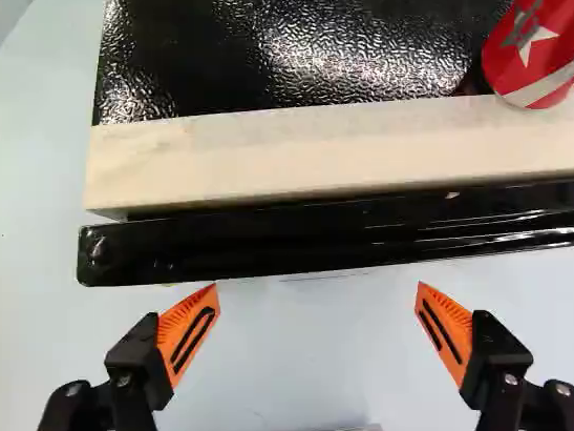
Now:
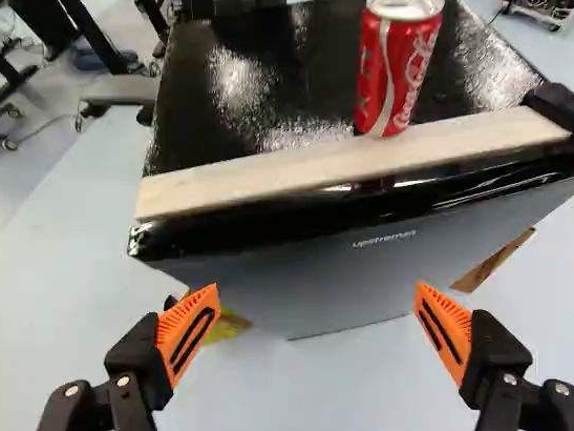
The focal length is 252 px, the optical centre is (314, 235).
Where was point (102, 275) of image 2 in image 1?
[74, 190]
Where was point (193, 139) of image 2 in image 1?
[179, 51]
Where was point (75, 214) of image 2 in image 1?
[33, 110]
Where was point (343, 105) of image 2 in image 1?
[454, 23]
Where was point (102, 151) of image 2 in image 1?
[58, 26]
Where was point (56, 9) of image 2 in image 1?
out of view
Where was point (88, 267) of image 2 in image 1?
[57, 178]
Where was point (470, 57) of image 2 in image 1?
out of view
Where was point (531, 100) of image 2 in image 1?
out of view
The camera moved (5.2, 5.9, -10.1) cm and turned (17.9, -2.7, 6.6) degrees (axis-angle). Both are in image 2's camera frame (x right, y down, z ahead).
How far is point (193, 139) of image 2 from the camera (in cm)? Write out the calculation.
Same point in image 1: (179, 51)
Lens distortion: small
Corrected for the turn = (179, 51) rotated by (-17.9, 2.7, -6.6) degrees = (199, 167)
Disparity in y = 167 - 139 = 28 px
Pixels from centre = 167 - 235 = -68 px
Depth = (focal length * move down - pixels from centre * move ahead) / disparity = (252 * 5.9 - (-68) * (-10.1)) / 28 = (1486.8 - 686.8) / 28 = 800 / 28 = 28.6 cm
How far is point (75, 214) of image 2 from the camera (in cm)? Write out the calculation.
Same point in image 1: (33, 110)
Lens distortion: too large to triangulate
Estimated depth: about 124.9 cm
